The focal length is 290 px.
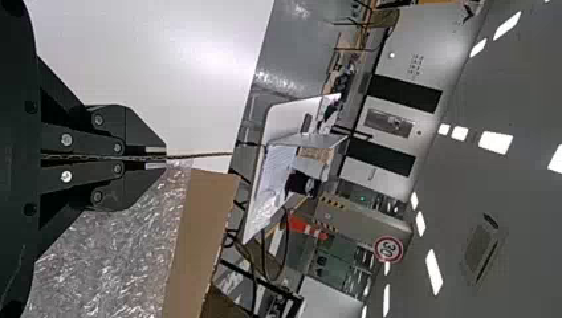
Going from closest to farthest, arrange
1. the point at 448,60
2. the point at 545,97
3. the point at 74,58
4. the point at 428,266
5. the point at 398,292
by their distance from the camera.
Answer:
the point at 74,58, the point at 545,97, the point at 428,266, the point at 398,292, the point at 448,60

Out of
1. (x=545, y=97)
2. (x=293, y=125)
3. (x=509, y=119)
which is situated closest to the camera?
(x=293, y=125)

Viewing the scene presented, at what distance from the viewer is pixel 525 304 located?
250.0 centimetres

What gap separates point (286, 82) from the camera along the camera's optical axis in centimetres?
301.3

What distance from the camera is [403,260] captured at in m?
7.292

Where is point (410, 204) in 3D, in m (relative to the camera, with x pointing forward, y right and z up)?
(9.094, 4.100, -1.493)

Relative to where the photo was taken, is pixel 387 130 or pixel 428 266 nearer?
pixel 428 266

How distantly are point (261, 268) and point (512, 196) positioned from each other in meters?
3.225

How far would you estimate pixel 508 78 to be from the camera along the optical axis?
191.70 inches

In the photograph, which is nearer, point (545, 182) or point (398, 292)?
point (545, 182)

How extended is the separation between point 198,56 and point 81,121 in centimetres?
30.7

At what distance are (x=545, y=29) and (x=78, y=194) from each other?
597.3cm

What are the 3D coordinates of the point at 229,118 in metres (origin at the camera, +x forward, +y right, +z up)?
(0.541, -0.097, 0.074)

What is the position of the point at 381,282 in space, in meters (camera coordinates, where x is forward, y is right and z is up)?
(8.866, 3.099, -3.893)

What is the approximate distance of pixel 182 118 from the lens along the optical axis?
1.380 feet

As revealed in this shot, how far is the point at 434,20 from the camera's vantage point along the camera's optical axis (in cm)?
847.9

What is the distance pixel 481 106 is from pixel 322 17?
4.279 metres

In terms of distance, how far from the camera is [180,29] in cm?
36.3

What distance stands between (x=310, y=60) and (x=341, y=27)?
3.596 ft

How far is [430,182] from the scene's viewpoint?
770.2cm

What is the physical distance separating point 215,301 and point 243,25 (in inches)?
65.40

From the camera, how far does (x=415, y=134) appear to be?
920.9cm
